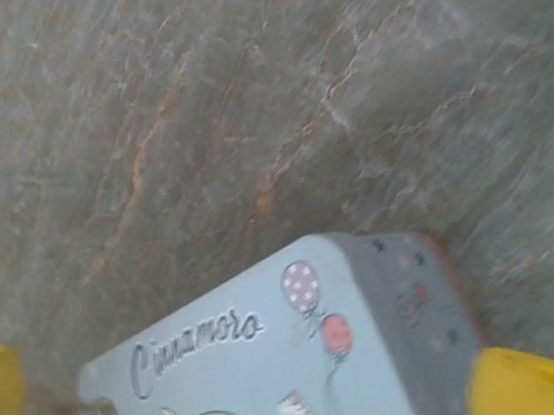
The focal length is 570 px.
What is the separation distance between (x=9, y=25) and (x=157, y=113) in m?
0.246

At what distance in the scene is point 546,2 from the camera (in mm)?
211

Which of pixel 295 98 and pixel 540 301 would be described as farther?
pixel 295 98

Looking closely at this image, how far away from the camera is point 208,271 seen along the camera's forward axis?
12.93 inches

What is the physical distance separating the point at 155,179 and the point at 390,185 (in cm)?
16.7

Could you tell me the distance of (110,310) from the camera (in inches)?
15.44

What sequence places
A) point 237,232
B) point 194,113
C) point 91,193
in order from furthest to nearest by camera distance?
point 91,193, point 194,113, point 237,232

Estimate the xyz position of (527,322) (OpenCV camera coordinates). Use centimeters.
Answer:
(9.3, 4.2, 21.9)

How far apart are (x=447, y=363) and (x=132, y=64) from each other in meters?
0.282

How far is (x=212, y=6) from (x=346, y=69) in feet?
0.350

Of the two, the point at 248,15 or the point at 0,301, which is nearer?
the point at 248,15

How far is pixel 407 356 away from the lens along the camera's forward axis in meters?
0.177

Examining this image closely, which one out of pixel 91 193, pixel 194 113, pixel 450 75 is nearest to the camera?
pixel 450 75

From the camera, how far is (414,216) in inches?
9.73

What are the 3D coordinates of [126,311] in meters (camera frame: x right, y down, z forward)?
(-0.101, 0.070, 0.380)

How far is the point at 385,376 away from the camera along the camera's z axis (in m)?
0.173

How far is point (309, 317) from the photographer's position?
0.190 m

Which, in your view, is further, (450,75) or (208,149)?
(208,149)

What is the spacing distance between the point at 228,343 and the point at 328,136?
11.3 centimetres

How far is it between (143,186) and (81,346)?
0.450ft

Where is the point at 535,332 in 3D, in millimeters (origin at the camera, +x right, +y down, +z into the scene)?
(96, 46, 218)

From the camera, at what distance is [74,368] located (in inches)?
16.64

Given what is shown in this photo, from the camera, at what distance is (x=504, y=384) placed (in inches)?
3.45
